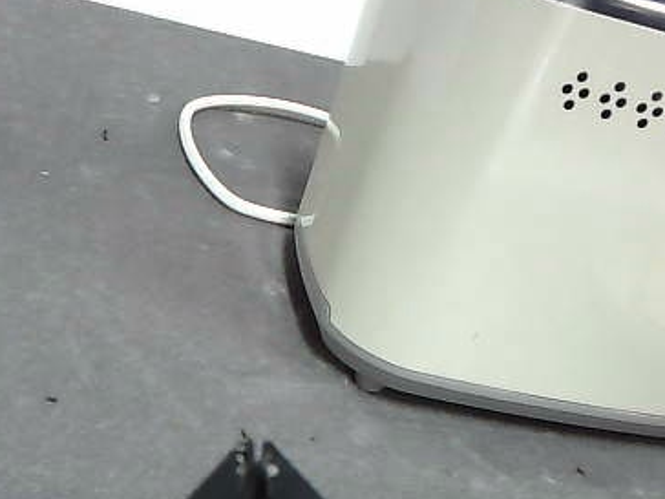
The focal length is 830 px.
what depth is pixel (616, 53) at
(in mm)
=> Approx. 282 mm.
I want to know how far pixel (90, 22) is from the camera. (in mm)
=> Approx. 687 mm.
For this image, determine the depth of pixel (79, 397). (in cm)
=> Approx. 30.8 cm.
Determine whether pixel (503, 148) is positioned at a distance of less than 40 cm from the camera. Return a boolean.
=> True
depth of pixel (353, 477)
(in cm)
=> Approx. 31.6 cm.
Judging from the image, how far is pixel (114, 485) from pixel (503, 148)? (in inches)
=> Approx. 7.0 in.
